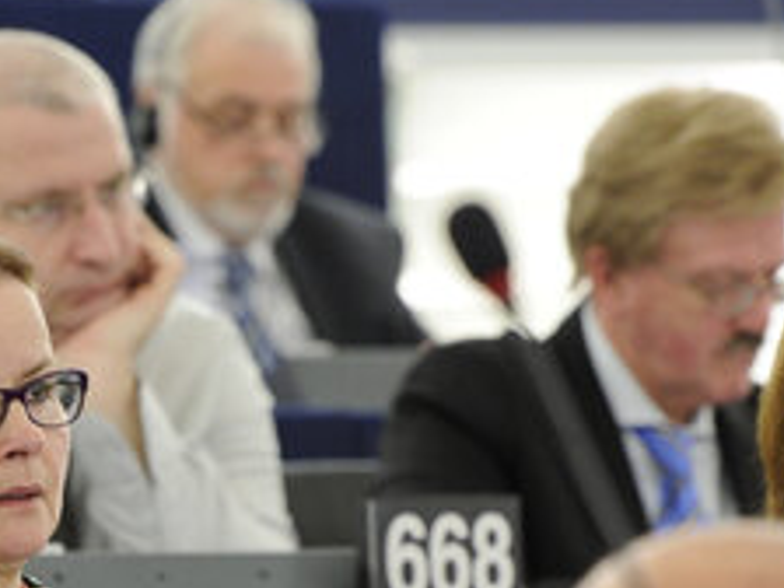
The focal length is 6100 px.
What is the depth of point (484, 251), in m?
6.56
